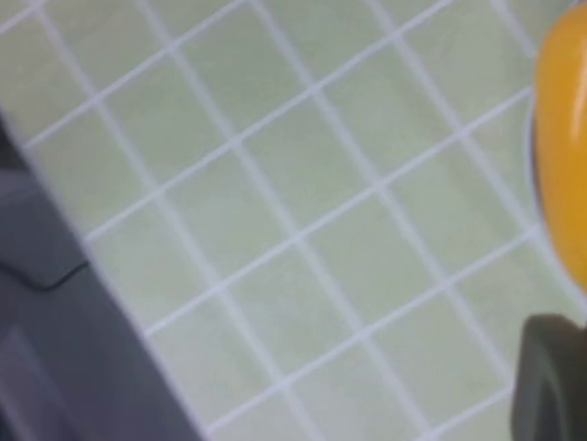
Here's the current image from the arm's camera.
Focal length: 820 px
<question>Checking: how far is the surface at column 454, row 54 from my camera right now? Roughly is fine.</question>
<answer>Around 338 millimeters.</answer>
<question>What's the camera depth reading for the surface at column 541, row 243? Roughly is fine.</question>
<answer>Around 338 millimeters.</answer>
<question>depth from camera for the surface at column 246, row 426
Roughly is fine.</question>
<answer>Around 358 millimeters.</answer>
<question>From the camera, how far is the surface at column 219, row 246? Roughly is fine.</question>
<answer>Around 356 millimeters.</answer>
